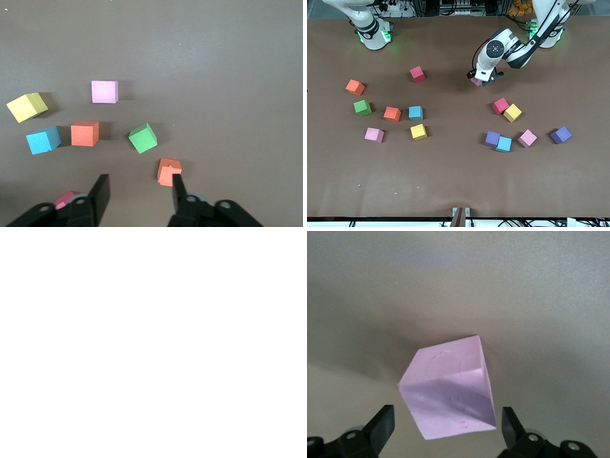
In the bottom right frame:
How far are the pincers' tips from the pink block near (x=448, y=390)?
5.1 cm

